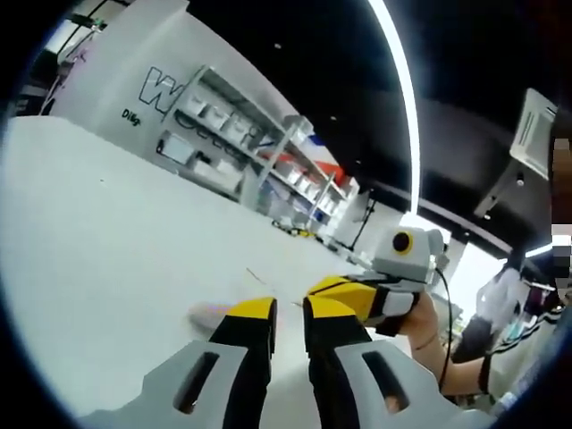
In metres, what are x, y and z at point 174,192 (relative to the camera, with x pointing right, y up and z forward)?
(-0.401, 0.075, 0.575)

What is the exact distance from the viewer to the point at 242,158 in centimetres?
311.9

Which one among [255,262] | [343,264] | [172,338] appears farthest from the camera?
[343,264]

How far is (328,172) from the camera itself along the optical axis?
454.2 cm

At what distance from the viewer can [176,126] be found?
2193mm

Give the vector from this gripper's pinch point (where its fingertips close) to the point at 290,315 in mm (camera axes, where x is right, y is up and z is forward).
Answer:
(5, -115, 154)

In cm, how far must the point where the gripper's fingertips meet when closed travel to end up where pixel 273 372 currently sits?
11.1

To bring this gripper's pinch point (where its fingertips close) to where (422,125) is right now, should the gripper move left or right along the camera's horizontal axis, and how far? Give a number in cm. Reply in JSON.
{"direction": "right", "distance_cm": 202.1}

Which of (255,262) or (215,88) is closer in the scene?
(255,262)

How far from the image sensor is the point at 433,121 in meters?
1.887

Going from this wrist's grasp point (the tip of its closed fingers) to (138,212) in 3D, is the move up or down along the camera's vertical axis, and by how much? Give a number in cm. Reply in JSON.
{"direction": "up", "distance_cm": 5.4}

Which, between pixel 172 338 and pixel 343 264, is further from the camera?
pixel 343 264

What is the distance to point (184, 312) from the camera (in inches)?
6.25

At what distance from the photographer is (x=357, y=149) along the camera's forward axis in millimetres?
3911

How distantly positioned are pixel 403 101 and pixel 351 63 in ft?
2.970

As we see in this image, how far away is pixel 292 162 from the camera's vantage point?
3.684 meters

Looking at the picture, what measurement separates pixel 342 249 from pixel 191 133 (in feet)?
8.493

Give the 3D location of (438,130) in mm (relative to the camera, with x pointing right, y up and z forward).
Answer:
(2226, 1258, 1973)

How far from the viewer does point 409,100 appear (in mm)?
1493

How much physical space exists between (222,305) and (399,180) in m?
4.918

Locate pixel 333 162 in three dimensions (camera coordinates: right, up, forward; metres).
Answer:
(1.188, 1.394, 4.879)

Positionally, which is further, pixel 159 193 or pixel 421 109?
pixel 421 109

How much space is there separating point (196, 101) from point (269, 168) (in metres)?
1.432

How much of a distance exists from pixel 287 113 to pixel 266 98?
0.588 meters

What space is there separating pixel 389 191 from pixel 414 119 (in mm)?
3499

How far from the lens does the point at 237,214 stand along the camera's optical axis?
0.882 m

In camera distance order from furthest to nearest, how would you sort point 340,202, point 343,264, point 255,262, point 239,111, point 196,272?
point 340,202
point 239,111
point 343,264
point 255,262
point 196,272
